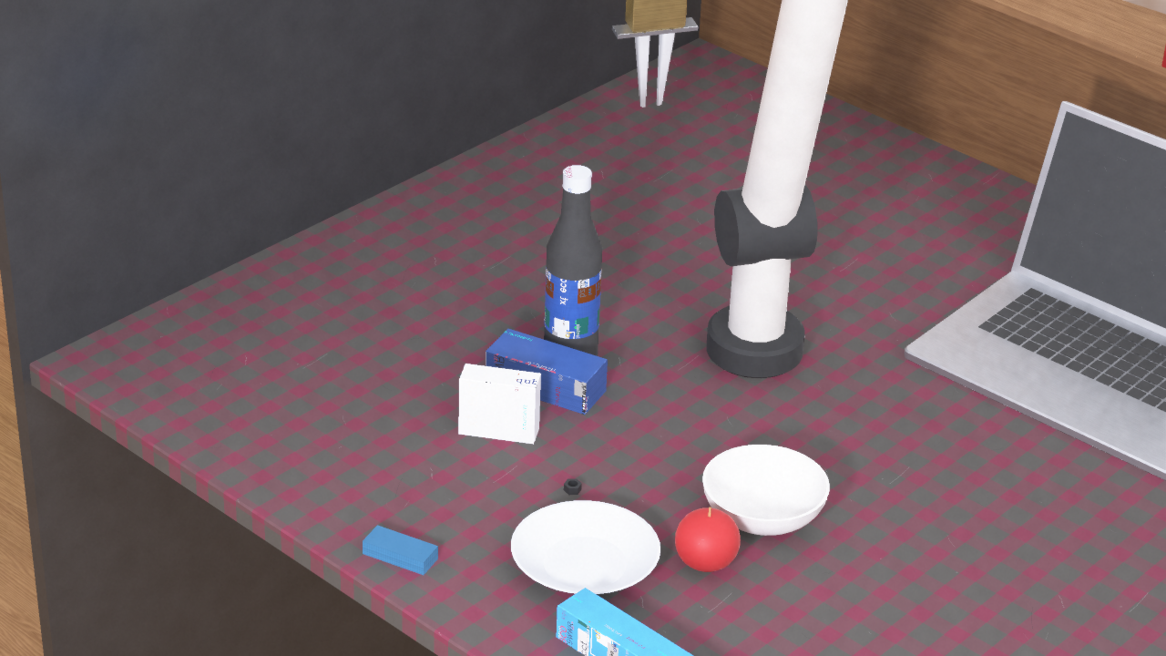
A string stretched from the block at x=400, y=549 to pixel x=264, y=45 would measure 0.7m.
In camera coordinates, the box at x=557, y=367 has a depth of 2.7m.
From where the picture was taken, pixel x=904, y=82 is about 3.2m away.
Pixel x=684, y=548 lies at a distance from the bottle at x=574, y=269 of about 0.4m.
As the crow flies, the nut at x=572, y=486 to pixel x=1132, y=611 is 0.6m.
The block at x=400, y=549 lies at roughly 2.4m from the camera.
